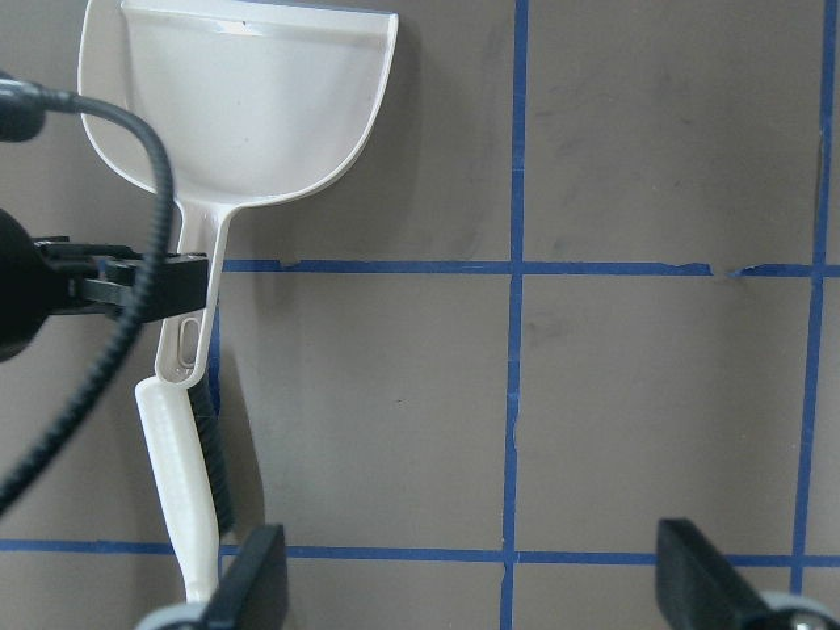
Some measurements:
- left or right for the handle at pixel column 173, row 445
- left
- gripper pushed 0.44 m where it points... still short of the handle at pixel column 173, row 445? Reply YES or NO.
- NO
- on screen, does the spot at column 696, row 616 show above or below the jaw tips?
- below
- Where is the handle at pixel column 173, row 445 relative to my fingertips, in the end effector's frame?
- left by 0.197 m, down by 0.066 m, forward by 0.278 m
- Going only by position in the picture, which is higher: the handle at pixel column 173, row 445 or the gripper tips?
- the handle at pixel column 173, row 445
